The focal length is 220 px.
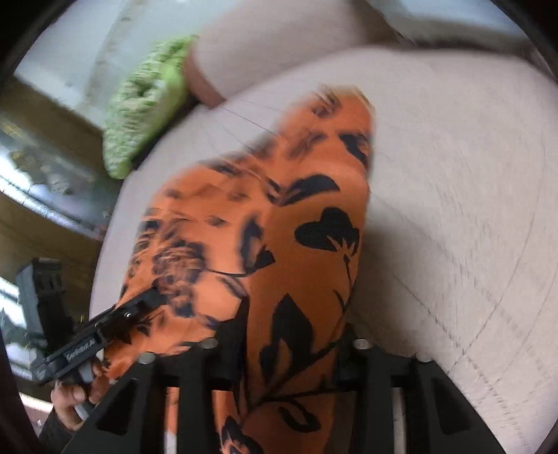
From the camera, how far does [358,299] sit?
0.386 ft

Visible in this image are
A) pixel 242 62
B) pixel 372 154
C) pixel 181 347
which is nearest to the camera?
pixel 181 347

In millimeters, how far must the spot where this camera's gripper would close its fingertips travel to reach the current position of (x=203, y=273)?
55

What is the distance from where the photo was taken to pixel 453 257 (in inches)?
3.74

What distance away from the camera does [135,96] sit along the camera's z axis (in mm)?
336

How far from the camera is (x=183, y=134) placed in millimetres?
468

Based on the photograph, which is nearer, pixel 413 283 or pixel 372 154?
pixel 413 283

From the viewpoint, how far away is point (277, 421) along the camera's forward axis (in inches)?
2.50

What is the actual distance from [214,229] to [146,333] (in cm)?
11.0

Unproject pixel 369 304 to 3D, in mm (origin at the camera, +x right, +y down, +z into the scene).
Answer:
(51, 35, 113)

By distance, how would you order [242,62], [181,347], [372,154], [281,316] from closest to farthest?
[281,316] → [181,347] → [372,154] → [242,62]

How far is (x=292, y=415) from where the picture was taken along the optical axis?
64mm

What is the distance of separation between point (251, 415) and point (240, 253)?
87mm

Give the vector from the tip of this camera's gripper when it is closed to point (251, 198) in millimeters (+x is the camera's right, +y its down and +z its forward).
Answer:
(-20, -67, 9)

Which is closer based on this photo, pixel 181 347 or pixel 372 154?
pixel 181 347

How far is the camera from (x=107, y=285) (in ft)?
1.316

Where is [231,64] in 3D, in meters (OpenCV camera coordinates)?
(-0.110, -0.399, 0.340)

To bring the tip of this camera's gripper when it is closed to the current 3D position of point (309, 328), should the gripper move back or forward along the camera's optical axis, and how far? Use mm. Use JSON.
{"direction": "back", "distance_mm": 57}

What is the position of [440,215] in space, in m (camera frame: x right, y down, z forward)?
(0.100, -0.018, 0.106)

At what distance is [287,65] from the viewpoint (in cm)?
32.4

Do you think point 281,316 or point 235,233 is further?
point 235,233

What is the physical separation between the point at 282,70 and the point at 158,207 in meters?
0.376

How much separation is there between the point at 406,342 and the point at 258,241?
0.102 m

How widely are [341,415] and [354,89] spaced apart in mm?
302

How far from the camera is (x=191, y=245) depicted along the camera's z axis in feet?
0.492

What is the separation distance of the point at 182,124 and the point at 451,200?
67.3 centimetres

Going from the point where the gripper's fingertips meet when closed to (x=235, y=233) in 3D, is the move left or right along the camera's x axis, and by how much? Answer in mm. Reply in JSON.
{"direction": "left", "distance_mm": 30}
